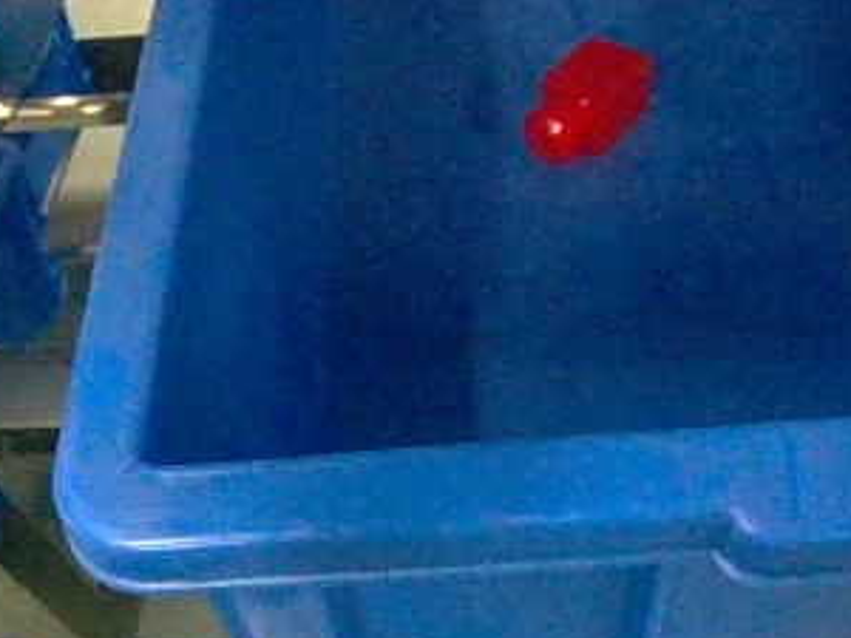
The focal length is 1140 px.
**What's the red block at column 582, row 97's width, in centimetres? Leave out the unit.**
4.3

**Please, the length of the red block at column 582, row 97, in centimetres? Leave out the unit.**
6.6

